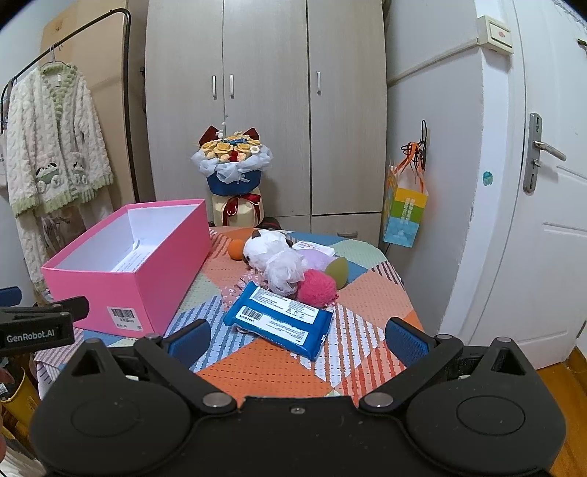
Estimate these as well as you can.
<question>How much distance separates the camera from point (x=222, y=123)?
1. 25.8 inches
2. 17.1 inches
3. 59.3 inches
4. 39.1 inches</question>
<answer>4</answer>
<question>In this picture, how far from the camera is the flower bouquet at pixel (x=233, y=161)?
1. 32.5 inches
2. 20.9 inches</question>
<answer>1</answer>
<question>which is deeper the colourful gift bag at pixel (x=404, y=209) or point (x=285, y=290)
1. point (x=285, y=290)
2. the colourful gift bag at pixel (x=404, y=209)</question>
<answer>2</answer>
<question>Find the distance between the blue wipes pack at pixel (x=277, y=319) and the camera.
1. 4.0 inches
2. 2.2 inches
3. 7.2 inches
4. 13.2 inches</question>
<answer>4</answer>
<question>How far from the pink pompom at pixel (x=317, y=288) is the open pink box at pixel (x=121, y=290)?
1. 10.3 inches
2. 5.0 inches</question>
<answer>1</answer>
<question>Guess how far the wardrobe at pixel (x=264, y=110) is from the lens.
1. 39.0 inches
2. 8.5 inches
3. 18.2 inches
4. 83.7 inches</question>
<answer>1</answer>
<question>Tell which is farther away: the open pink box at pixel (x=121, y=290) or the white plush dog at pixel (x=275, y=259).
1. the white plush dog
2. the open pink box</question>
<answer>1</answer>
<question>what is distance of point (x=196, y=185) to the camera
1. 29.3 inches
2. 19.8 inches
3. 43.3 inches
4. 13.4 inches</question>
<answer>3</answer>
